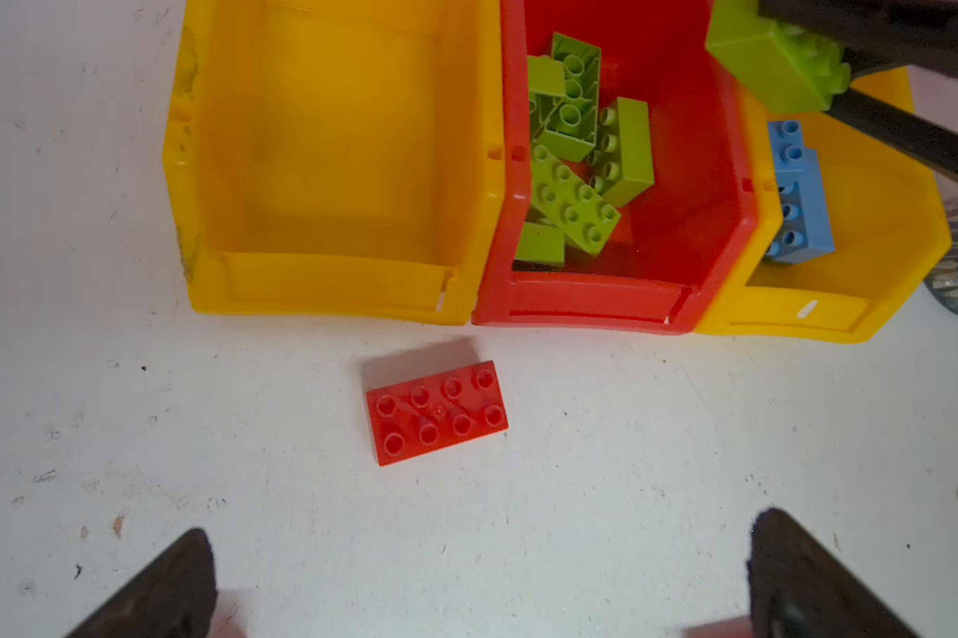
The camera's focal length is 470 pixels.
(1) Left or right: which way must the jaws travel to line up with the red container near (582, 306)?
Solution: Right for the red container near (582, 306).
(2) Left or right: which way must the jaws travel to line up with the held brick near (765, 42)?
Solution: Right for the held brick near (765, 42).
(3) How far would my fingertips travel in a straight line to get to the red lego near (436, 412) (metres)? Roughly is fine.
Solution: It's 0.13 m.
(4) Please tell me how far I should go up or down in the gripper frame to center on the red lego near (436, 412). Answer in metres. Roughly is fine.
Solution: Go 0.06 m down.
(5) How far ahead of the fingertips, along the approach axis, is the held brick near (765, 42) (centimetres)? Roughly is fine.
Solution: I'd say 11 cm.
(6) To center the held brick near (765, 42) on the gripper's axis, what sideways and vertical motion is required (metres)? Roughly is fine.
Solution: Move 0.11 m right and 0.09 m up.
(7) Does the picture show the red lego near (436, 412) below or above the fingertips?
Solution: The red lego near (436, 412) appears above the fingertips in the picture.
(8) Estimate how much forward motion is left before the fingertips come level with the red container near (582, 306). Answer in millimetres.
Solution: 140 mm forward.
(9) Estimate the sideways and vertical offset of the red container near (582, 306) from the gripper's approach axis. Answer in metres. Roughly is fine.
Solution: Move 0.07 m right and 0.02 m down.
